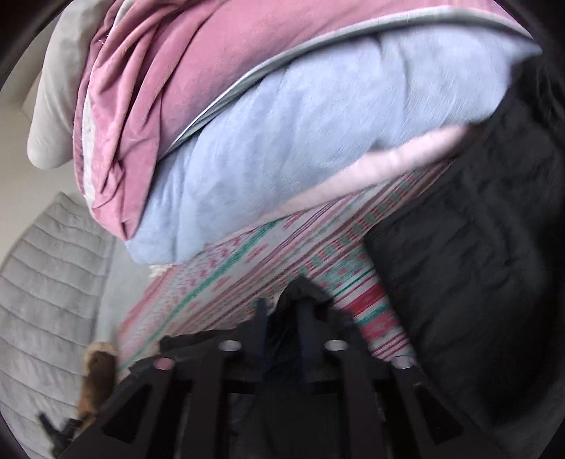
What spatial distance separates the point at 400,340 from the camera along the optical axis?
0.142 metres

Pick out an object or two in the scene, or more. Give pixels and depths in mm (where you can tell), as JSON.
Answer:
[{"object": "jacket", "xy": [476, 282]}, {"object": "light blue duvet", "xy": [300, 148], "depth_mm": 185}]

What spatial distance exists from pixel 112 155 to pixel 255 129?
6.46 inches

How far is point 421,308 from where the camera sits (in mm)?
103

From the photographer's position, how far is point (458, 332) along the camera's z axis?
0.080 meters

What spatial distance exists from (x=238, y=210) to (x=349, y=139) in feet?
0.474

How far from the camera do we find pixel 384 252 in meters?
0.134

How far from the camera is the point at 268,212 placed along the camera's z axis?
0.263 meters

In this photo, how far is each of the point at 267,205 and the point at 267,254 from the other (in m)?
0.067

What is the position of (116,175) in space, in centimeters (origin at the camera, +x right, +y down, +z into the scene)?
(-20.0, -8.6, 19.6)

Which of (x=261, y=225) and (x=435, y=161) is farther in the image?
(x=261, y=225)

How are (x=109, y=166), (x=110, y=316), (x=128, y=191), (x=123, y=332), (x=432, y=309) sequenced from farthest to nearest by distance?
(x=110, y=316) > (x=123, y=332) > (x=128, y=191) > (x=109, y=166) > (x=432, y=309)

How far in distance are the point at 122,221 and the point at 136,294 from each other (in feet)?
1.362

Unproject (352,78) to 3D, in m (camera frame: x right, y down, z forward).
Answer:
(0.059, -0.142, 0.137)

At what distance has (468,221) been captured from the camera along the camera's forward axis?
0.098 meters

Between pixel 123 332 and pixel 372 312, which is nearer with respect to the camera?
pixel 372 312

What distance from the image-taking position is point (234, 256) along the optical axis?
320 millimetres

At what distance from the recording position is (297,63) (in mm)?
145
